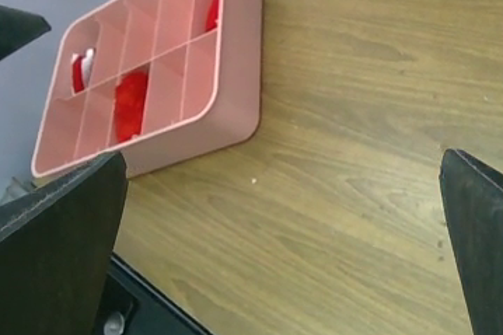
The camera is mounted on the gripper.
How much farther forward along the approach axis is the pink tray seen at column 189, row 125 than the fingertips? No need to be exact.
24 centimeters forward.
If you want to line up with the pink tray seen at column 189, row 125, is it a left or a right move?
Left, judging by the image.
